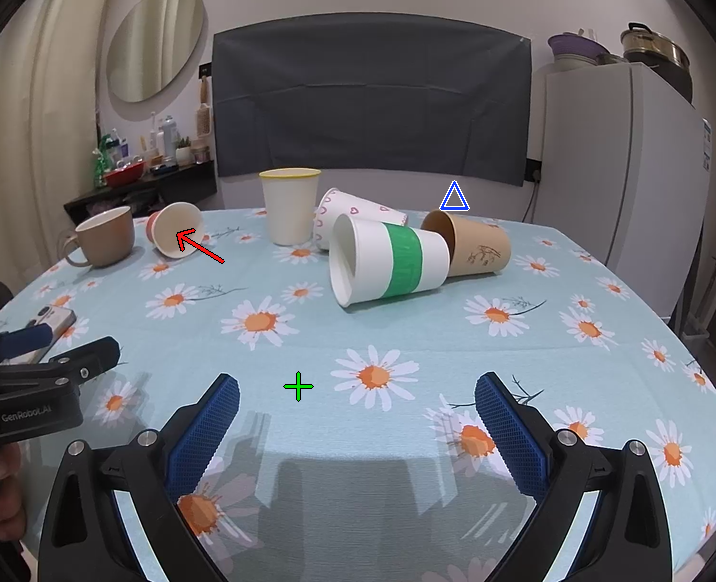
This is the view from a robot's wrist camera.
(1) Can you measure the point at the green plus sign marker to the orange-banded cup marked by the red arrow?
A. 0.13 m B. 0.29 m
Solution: B.
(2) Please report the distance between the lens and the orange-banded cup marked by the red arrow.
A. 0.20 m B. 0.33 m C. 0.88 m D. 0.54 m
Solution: B.
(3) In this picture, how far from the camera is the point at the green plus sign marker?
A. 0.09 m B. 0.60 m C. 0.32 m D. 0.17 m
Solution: D.
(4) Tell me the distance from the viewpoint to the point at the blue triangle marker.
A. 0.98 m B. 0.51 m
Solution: A.
